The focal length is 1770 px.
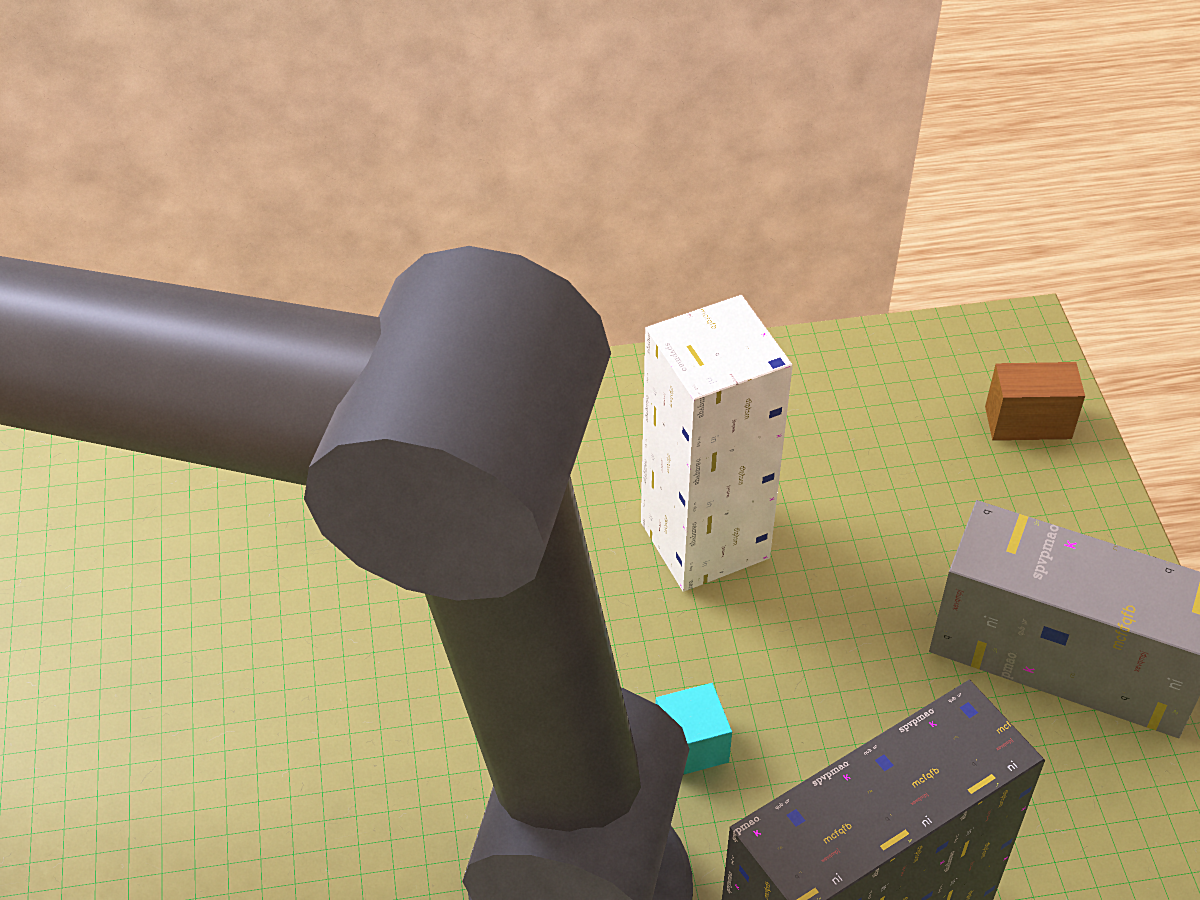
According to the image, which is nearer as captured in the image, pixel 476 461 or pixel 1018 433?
pixel 476 461

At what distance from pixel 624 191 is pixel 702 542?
0.63 metres

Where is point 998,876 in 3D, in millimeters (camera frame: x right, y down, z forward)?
(221, 236, 983)

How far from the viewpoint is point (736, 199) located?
1.75 m

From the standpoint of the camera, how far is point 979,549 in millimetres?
1110

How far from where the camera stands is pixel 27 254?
165.8 centimetres

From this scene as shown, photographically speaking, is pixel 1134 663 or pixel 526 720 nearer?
pixel 526 720

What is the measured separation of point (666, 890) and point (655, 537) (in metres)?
0.28

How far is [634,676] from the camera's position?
1.16m

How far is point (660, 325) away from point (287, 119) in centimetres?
63.0

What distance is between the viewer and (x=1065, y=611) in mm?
1082

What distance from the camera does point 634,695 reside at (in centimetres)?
96.2

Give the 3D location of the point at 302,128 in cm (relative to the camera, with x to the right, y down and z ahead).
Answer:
(-26.8, -29.0, 159.8)

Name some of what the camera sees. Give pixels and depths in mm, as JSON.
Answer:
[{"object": "box", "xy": [1074, 618], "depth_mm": 1083}, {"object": "cube", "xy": [700, 725], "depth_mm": 1092}]

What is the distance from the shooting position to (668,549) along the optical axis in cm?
120.0

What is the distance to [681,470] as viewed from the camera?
111.7cm

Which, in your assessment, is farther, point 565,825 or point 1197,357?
point 1197,357

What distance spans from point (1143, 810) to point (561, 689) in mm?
462
